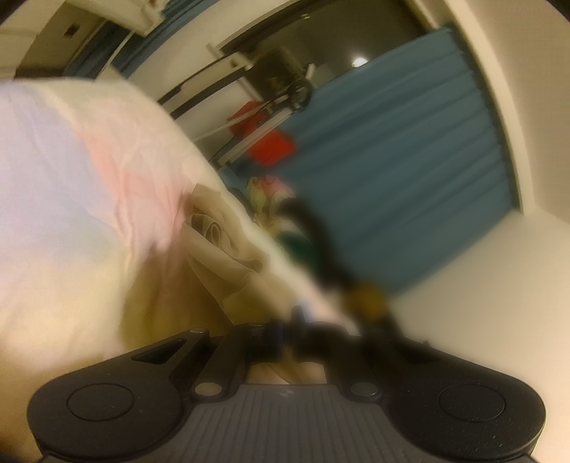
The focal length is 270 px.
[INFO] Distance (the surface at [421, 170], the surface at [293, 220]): 1.0 m
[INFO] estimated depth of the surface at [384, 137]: 1.6 m
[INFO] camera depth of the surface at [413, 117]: 1.5 m
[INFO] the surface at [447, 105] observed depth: 1.4 m
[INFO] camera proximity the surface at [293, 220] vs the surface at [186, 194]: The surface at [186, 194]
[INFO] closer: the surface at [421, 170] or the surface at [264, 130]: The surface at [264, 130]
